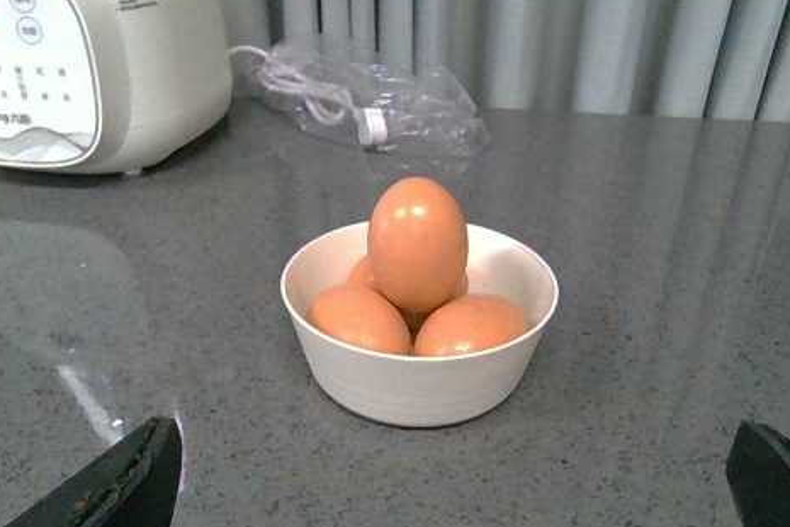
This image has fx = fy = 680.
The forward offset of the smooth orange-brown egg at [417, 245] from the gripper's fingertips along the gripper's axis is 0.170 meters.
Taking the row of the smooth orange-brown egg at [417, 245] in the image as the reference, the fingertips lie below it.
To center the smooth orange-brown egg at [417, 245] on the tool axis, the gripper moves 0.003 meters right and 0.052 meters down.
